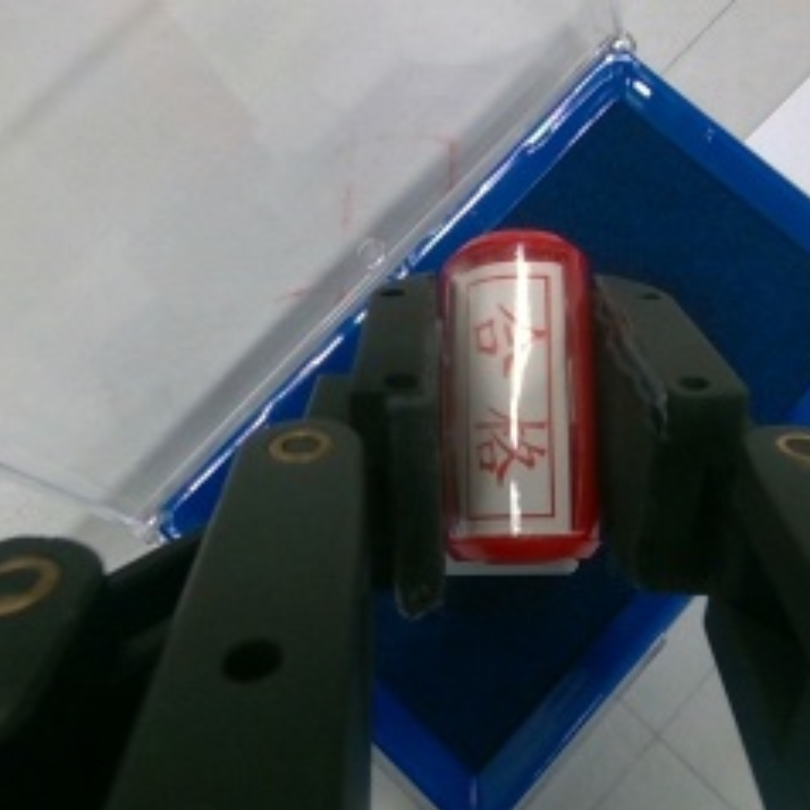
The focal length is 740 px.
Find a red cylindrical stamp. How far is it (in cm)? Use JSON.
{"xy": [519, 410], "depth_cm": 10.2}
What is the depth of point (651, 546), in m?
0.088
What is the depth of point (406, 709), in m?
0.132
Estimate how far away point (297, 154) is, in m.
0.165
